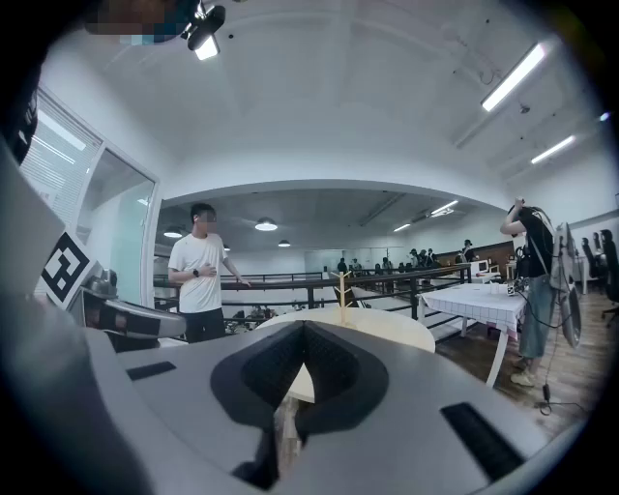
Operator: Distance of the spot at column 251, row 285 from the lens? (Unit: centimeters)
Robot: 142.5 cm
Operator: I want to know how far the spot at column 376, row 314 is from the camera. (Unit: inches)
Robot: 37.3 in
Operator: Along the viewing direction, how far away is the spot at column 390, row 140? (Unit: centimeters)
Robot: 168.7 cm
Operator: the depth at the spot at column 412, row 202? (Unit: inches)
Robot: 170.6 in
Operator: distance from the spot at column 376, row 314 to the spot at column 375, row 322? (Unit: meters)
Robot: 0.149 m
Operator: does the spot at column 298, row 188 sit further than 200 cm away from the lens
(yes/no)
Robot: no
